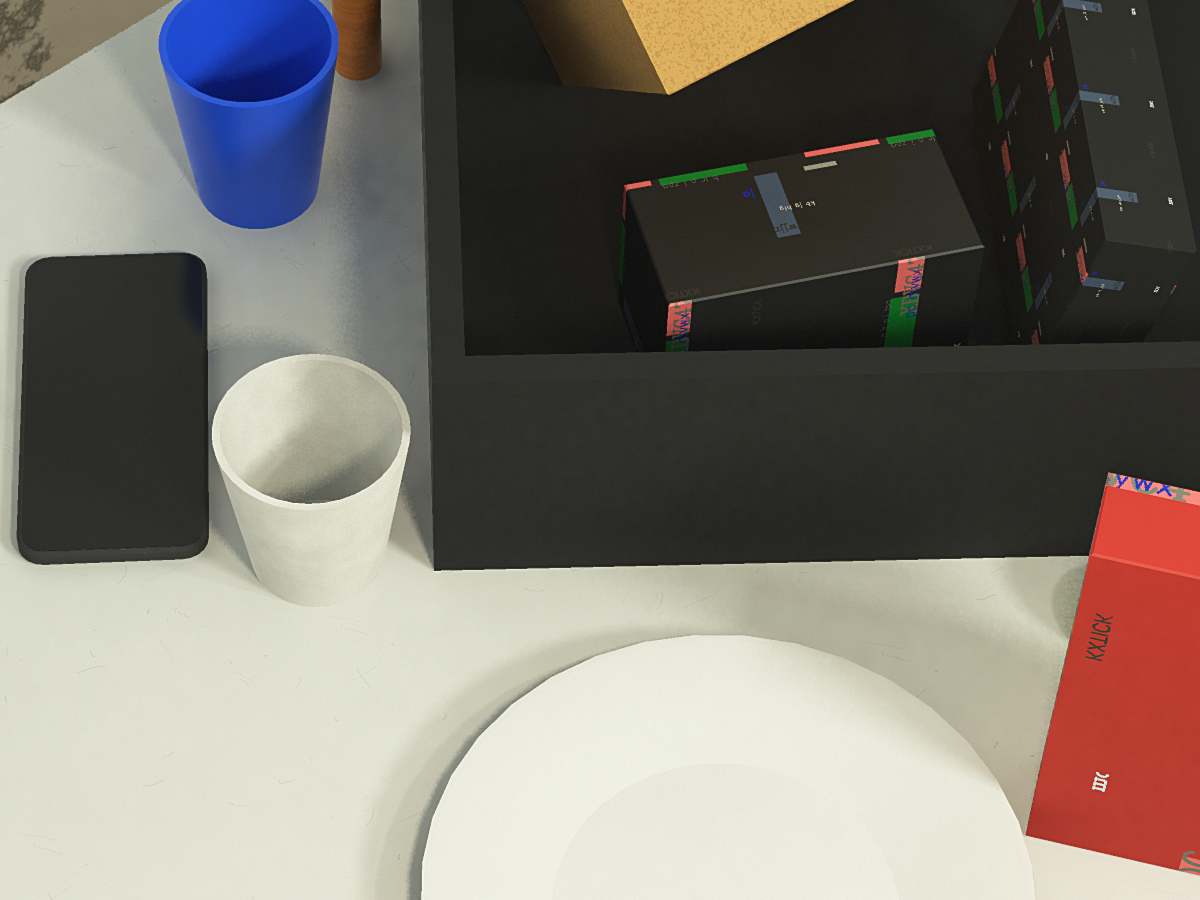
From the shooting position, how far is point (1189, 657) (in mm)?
1269

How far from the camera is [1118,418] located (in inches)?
54.87

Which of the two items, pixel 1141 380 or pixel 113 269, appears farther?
pixel 113 269

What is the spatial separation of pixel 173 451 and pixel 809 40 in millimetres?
362

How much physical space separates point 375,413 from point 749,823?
217mm

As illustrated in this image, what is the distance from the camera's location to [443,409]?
1.37 metres

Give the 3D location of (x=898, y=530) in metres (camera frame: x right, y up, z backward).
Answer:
(0.119, -0.032, -1.444)

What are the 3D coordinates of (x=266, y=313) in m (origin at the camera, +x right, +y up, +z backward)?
(-0.141, 0.058, -1.529)

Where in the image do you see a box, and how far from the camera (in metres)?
(802, 253), 1.456 metres

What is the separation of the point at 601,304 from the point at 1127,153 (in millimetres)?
232

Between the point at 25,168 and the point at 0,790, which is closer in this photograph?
the point at 0,790

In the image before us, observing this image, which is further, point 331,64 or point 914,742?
point 331,64

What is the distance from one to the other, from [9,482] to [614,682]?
0.875ft

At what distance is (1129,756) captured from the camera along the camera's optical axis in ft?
4.34

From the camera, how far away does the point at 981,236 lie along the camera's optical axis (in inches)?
61.57

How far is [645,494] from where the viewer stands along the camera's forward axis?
141.7 cm

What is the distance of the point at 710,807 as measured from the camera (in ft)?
4.53

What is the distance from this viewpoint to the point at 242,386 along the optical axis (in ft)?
4.61
